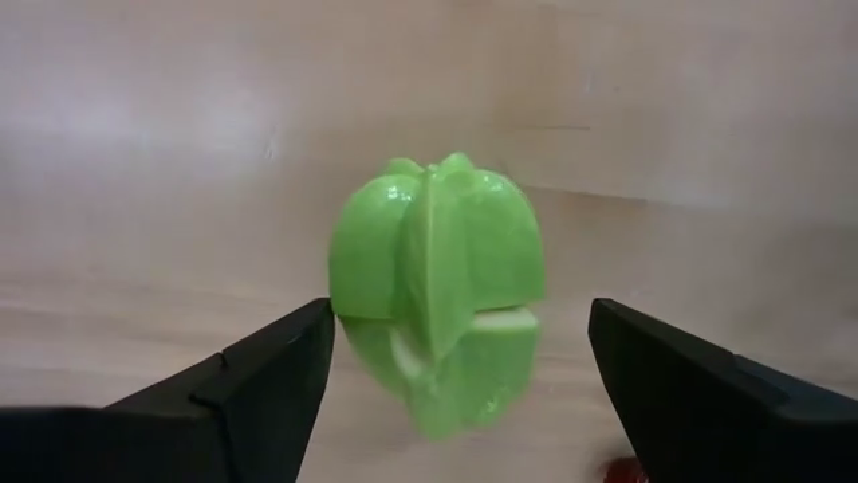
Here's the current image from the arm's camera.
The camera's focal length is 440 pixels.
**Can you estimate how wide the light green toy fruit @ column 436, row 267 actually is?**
About 4.7 cm, judging by the image.

